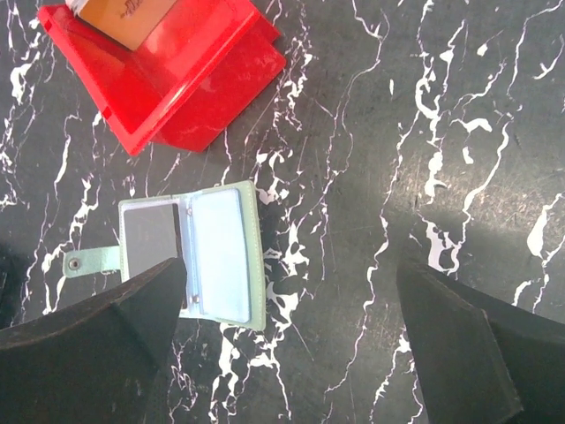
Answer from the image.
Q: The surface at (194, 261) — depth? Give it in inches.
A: 12.1
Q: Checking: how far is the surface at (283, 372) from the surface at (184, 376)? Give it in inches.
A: 3.7
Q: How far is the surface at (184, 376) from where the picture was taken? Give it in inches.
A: 12.8
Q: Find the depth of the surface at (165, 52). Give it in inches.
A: 13.2
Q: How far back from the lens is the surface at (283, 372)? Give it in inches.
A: 11.4
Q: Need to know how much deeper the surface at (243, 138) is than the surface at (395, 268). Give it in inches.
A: 1.8
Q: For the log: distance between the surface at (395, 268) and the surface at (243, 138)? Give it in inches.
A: 6.0
